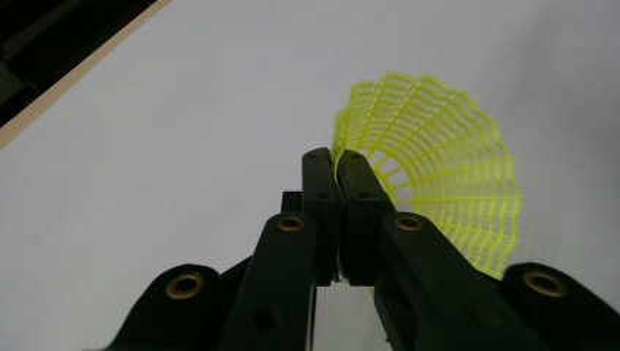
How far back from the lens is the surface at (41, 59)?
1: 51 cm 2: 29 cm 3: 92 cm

3: 92 cm

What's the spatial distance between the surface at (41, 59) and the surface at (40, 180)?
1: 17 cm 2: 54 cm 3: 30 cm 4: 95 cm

4: 95 cm

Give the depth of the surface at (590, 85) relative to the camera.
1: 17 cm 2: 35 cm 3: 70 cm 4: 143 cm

1: 17 cm

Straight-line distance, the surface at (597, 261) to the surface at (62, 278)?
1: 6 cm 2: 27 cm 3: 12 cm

2: 27 cm

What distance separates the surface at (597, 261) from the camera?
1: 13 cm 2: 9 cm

1: 13 cm

